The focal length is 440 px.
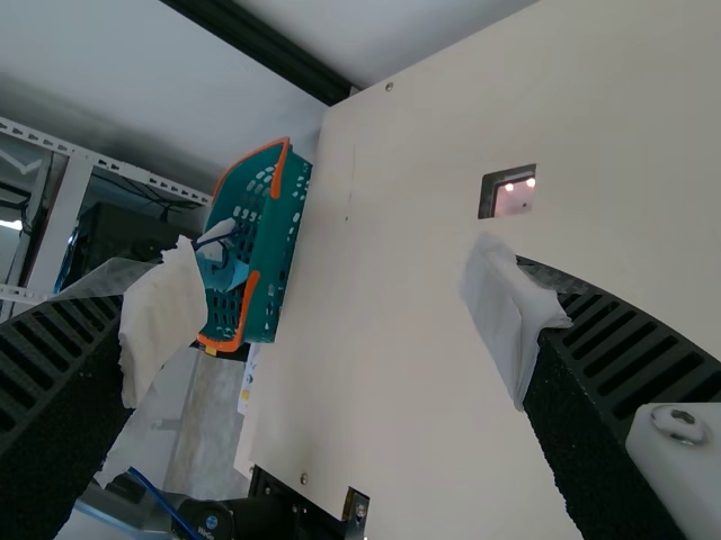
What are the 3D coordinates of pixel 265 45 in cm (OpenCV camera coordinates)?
(-14.5, -33.9, 66.4)

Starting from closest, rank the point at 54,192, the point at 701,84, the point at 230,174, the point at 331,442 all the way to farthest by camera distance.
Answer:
the point at 701,84 → the point at 331,442 → the point at 230,174 → the point at 54,192

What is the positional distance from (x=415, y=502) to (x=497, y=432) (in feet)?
0.39

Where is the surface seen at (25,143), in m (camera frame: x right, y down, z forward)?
(-0.816, -0.307, 1.062)

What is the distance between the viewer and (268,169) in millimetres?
909

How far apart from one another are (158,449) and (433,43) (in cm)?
271.9

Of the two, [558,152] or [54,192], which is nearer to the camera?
[558,152]

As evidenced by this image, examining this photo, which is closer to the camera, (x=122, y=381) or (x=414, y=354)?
(x=122, y=381)

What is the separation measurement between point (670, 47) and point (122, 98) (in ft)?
3.49

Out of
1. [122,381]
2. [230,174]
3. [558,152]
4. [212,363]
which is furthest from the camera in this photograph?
[212,363]

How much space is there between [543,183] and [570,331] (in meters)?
0.38

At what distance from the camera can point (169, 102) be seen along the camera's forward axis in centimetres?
98.9

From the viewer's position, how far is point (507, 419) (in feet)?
1.26

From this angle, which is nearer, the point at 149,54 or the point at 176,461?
the point at 149,54

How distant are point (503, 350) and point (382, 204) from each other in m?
0.51

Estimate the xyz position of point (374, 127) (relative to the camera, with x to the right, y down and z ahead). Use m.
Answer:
(0.019, -0.209, 0.651)

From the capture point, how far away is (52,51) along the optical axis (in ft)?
2.87

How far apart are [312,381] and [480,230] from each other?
1.034ft

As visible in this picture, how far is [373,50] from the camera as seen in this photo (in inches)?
27.00

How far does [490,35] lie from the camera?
51.7cm

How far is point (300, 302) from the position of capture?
27.11 inches

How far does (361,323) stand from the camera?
566 millimetres

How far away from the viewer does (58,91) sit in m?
1.04
